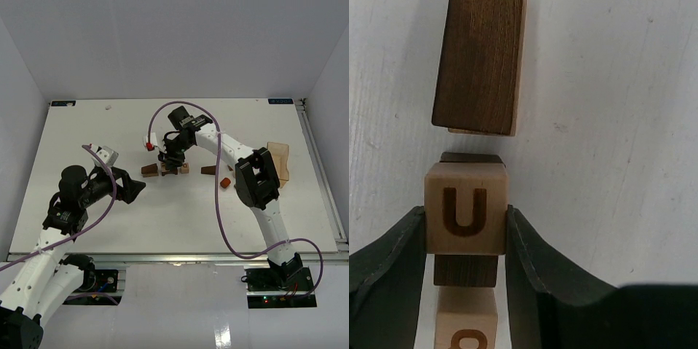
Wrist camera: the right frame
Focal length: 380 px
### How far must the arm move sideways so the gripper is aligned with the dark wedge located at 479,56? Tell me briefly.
About 0.5 cm to the right.

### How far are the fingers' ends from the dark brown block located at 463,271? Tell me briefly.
It measures 4.0 cm.

